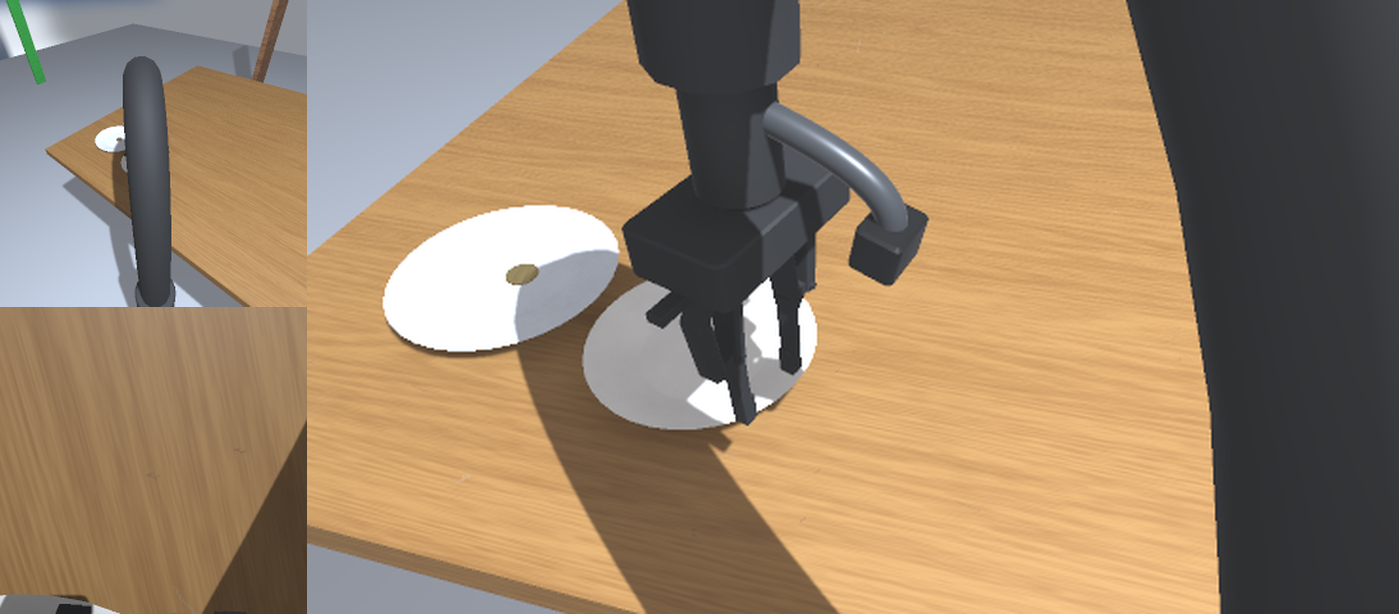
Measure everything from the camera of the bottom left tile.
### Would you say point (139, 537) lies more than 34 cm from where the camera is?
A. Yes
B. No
B

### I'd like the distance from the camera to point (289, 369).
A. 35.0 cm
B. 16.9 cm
B

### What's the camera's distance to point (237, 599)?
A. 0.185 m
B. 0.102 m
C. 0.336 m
A

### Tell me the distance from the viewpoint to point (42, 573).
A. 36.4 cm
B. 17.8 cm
B

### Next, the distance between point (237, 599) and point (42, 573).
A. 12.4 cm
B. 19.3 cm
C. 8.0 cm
C

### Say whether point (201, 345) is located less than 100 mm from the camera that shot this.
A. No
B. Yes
A

